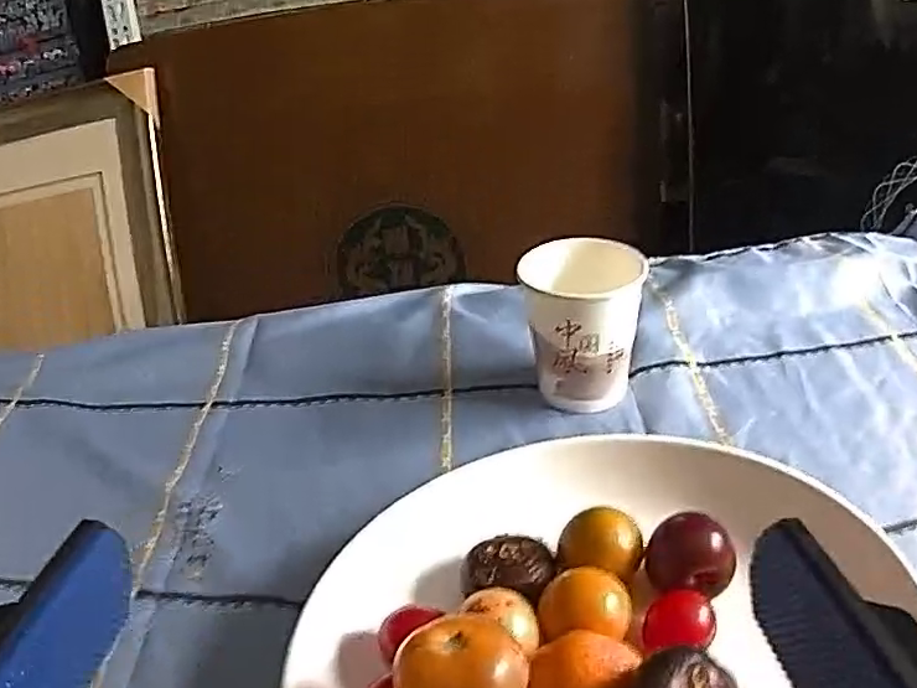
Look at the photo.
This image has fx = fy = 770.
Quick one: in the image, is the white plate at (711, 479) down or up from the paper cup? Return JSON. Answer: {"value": "down"}
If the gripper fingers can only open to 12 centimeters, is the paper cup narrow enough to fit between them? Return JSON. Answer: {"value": true}
